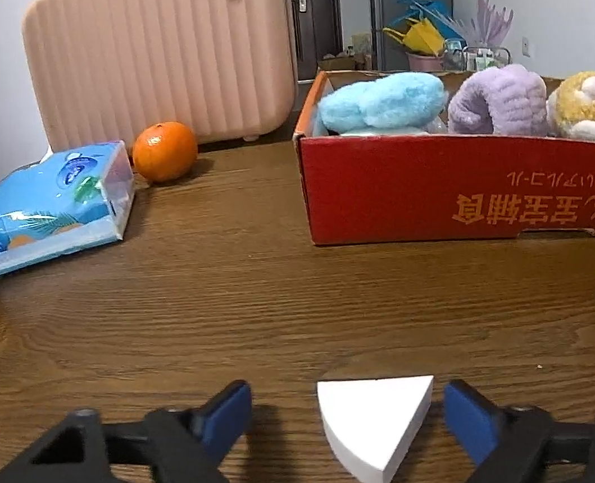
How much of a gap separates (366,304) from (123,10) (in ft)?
1.248

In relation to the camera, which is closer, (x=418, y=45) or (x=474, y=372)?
(x=474, y=372)

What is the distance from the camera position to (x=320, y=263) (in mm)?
247

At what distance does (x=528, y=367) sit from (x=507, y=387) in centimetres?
1.7

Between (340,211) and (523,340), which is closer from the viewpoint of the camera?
(523,340)

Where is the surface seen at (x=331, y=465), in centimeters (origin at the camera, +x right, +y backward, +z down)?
(1.1, -13.9, 8.2)

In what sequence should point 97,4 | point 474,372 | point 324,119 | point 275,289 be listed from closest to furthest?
point 474,372 < point 275,289 < point 324,119 < point 97,4

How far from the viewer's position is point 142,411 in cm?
17.0

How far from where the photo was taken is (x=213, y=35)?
0.381 meters

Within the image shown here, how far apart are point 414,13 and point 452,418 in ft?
8.879

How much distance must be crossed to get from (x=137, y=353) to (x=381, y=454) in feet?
0.455

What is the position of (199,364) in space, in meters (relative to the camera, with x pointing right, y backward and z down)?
(-0.048, -0.191, 0.057)

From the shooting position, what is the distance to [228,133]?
44.0 cm

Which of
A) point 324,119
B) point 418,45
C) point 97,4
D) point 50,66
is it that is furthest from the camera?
point 418,45

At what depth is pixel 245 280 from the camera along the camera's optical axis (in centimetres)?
24.3

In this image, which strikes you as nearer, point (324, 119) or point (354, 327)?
point (354, 327)

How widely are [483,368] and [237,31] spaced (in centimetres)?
37.0

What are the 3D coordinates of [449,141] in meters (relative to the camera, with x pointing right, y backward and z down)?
(0.080, -0.210, -0.055)

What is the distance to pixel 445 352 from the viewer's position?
0.580 ft

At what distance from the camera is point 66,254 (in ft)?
0.998

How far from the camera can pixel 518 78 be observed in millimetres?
257

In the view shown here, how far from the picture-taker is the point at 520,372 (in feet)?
0.519

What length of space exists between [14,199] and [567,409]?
384mm
